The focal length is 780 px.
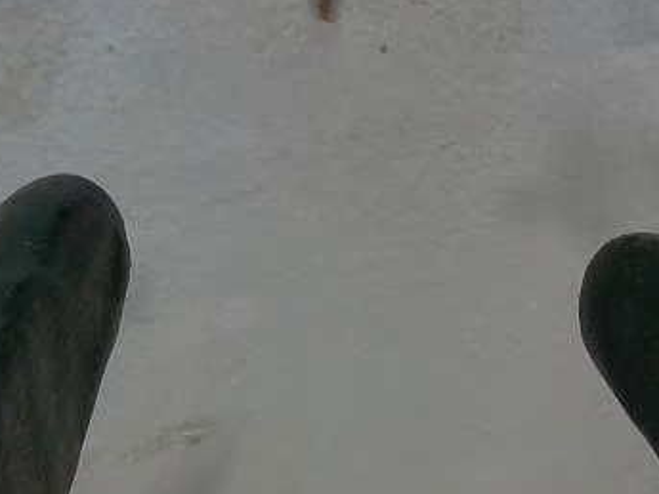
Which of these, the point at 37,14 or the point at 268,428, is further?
the point at 268,428

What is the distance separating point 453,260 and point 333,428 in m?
0.091

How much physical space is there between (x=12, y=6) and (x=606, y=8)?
19.1cm

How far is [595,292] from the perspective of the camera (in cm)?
10.7

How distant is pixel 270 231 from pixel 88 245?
0.179 m

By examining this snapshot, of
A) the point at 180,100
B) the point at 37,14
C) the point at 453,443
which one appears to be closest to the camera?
the point at 37,14

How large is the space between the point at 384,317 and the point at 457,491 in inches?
5.18

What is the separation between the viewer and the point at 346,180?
10.52 inches

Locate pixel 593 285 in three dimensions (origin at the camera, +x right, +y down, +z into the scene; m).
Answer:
(0.036, 0.005, 0.107)

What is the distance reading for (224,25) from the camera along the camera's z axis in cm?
22.1

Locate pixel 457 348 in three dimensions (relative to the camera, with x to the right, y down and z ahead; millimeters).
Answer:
(55, 43, 336)

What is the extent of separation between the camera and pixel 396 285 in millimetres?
303

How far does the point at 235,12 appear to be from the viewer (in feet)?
0.723

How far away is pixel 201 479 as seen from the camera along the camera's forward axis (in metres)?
0.325

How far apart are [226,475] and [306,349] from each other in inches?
2.73

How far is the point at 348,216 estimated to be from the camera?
0.907 ft

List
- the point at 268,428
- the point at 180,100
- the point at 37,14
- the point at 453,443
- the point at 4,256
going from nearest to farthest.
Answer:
1. the point at 4,256
2. the point at 37,14
3. the point at 180,100
4. the point at 268,428
5. the point at 453,443

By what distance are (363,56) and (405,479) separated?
21.7 cm

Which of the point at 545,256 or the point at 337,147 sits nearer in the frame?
the point at 337,147

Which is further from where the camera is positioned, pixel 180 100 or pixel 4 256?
pixel 180 100

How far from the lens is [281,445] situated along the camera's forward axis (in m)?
0.331

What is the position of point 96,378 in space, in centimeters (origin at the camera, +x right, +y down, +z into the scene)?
(-2.7, 1.5, 9.1)

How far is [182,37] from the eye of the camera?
219mm
